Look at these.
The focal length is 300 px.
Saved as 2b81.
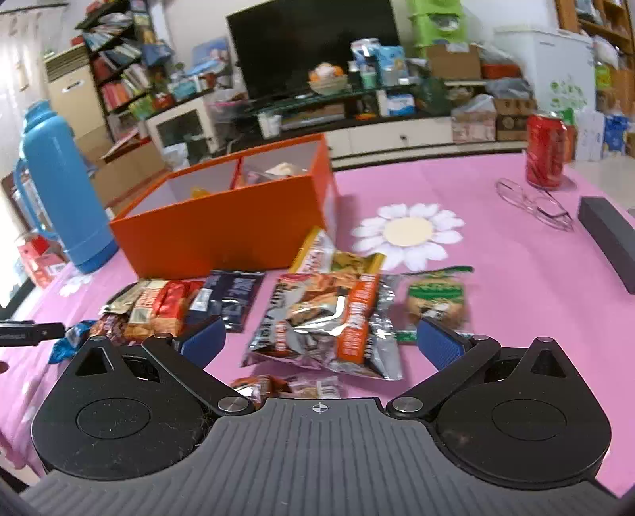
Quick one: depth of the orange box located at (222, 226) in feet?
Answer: Around 1.0 feet.
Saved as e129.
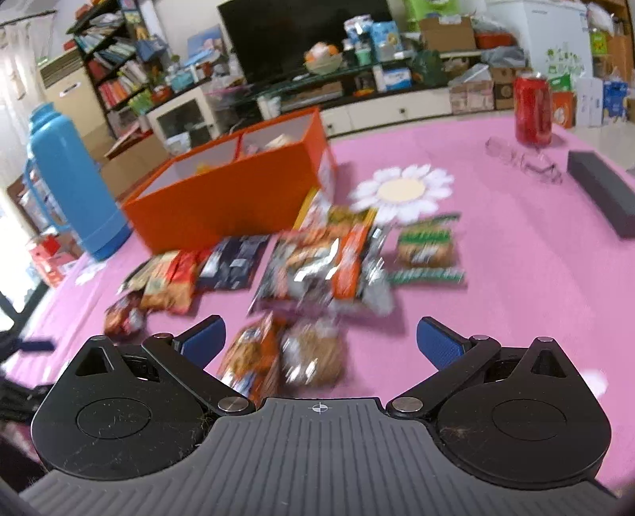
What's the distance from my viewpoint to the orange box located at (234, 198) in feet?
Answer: Around 1.1 feet.
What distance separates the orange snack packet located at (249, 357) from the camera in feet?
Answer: Around 0.6 feet.
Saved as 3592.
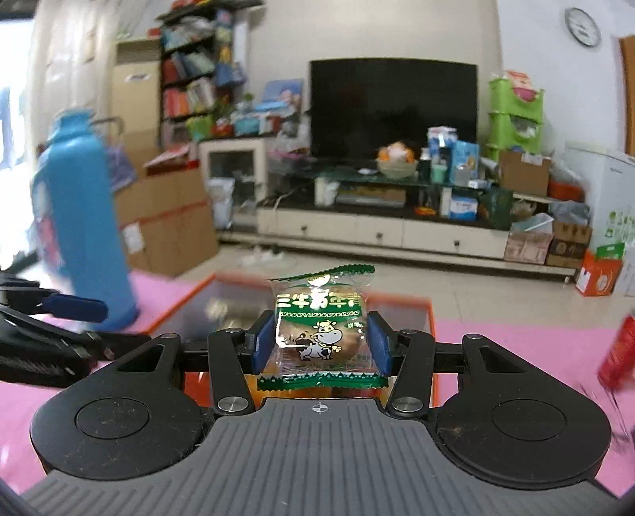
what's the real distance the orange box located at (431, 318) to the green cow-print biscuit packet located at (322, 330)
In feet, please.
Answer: Around 0.7 feet.
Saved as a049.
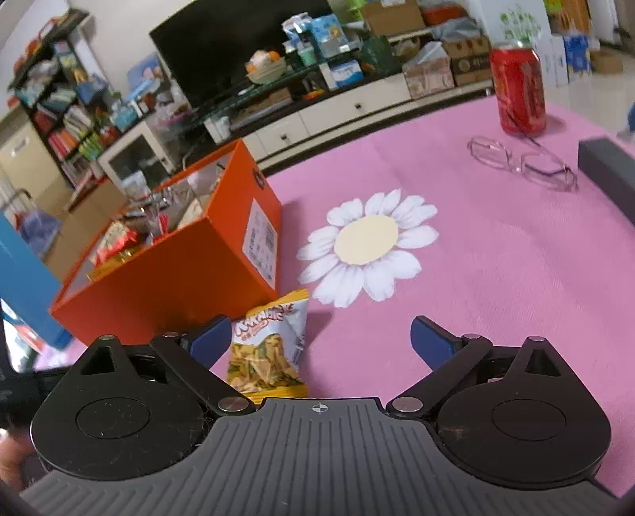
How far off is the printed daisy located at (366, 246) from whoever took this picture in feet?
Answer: Around 0.8 feet.
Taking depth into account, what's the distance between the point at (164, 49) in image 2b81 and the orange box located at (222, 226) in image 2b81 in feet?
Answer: Around 7.4 feet.
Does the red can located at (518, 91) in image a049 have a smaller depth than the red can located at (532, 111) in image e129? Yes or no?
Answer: Yes.
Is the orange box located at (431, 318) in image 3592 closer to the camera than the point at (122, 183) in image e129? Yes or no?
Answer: Yes.
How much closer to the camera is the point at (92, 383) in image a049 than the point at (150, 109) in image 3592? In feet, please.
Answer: 6.0 feet.
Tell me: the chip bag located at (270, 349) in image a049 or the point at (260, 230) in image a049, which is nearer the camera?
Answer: The chip bag located at (270, 349) in image a049.
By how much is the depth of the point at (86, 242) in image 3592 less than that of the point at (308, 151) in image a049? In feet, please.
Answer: 3.8 feet.
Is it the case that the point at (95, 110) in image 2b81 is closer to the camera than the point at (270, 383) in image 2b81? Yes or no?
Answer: No.
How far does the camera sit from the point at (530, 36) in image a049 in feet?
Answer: Around 3.2 feet.
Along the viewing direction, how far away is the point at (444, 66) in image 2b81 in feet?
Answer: Around 4.2 feet.
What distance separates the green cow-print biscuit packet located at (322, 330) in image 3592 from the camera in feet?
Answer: Around 0.4 feet.
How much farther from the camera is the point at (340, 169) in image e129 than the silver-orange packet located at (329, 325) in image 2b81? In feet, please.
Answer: 0.8 feet.
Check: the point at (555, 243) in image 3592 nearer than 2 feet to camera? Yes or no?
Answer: No.
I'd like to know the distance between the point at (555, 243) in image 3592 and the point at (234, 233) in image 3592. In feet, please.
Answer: Around 5.9 feet.
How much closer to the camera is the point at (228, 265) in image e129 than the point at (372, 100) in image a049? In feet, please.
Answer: 3.3 feet.
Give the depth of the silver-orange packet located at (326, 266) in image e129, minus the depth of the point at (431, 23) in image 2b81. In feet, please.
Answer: -3.5 feet.
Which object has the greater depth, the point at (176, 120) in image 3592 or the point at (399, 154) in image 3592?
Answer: The point at (176, 120) in image 3592.
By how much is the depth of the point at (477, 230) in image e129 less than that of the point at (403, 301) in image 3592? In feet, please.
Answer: 0.2 feet.
